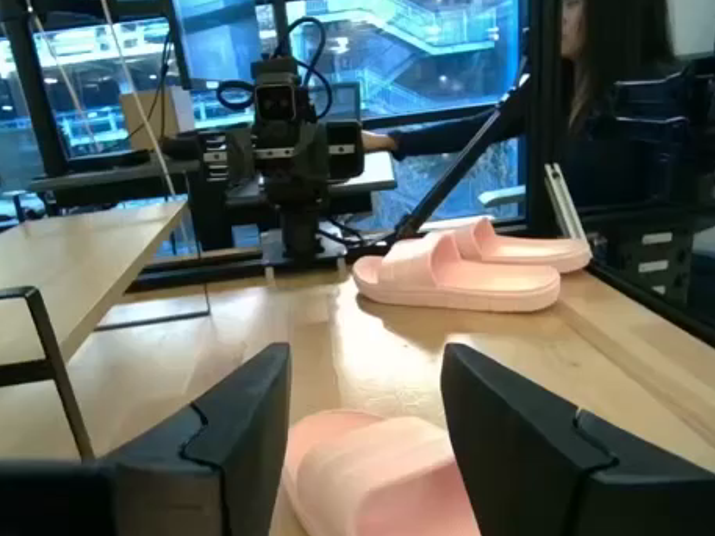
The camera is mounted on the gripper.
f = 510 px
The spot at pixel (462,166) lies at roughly 74.9 cm from the camera.
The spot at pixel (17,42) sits 101.5 cm from the camera.
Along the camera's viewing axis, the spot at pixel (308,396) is 44.1 cm out.
